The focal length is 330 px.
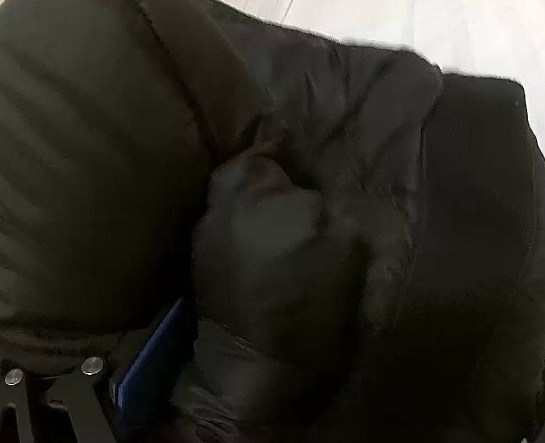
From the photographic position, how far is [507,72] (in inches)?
8.35

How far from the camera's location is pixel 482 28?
0.257 metres

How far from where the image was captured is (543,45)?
0.197 meters

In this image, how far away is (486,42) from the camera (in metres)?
0.243

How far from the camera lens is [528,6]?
23.2 centimetres

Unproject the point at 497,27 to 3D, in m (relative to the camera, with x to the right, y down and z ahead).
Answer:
(0.239, -0.215, 0.245)

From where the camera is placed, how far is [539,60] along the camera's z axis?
194 mm

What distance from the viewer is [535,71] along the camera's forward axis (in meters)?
0.193

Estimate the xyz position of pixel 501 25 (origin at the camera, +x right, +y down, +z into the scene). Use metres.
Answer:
(0.246, -0.219, 0.244)

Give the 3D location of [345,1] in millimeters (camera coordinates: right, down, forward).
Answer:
(115, -387, 466)

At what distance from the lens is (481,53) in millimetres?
240

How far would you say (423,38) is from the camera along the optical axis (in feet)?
1.007
